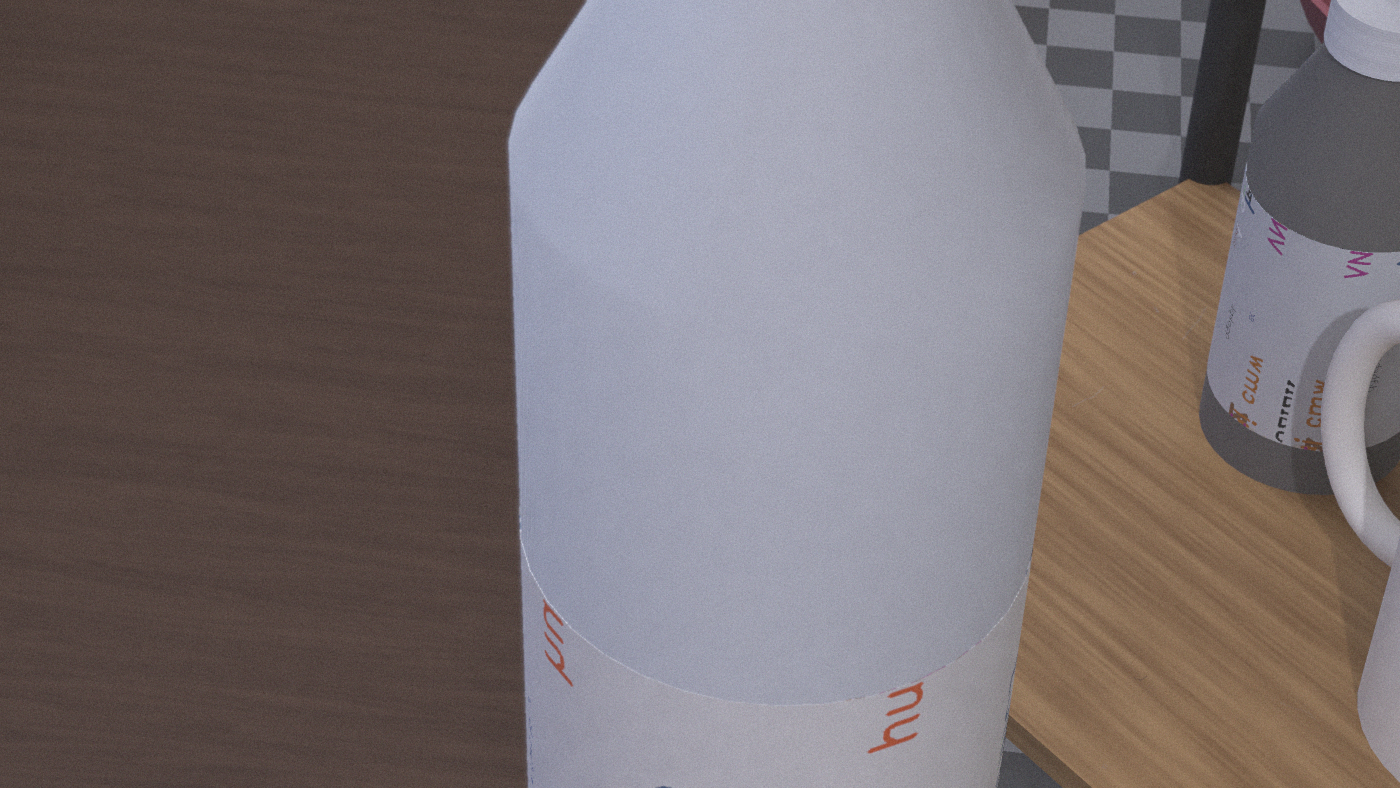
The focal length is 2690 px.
Question: The point at [1048, 477] — depth? Spell it out.
Answer: sixty-eight centimetres

Question: The point at [884, 137] — depth? Spell it out.
Answer: thirty-seven centimetres

Question: The point at [142, 713] — depth? Spell it out.
Answer: one hundred seventy-seven centimetres

Question: The point at [413, 339] — depth? Spell it out.
Answer: two hundred six centimetres

Question: The point at [1075, 676] — depth? Spell it out.
Answer: sixty-three centimetres

Question: The point at [1164, 440] — depth? Spell it out.
Answer: seventy centimetres

Question: how far away is the point at [667, 735] from the camera in this shot
Spell it out.
Answer: forty-four centimetres

Question: If you measured straight from the point at [1164, 440] to the point at [413, 339] with a ruler, what would you get? Spell it out.
Answer: one hundred forty centimetres

